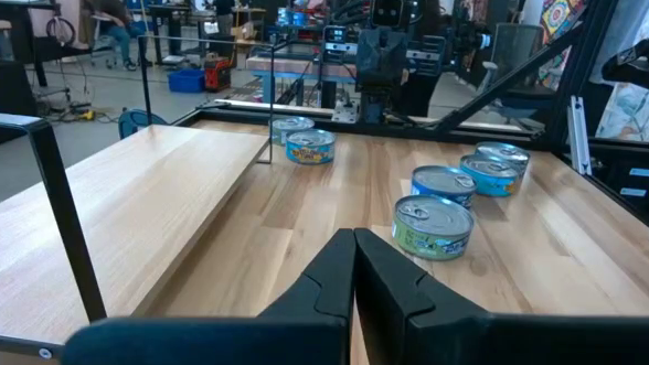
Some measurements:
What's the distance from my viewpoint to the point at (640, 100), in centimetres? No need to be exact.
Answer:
267 centimetres
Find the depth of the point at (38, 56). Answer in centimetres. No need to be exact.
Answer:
364 centimetres
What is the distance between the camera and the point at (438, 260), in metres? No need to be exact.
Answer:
0.37 metres
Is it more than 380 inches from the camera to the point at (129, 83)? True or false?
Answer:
false
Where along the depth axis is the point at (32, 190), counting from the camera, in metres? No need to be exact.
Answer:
0.37 metres
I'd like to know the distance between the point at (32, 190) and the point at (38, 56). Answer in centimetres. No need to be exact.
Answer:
440 centimetres
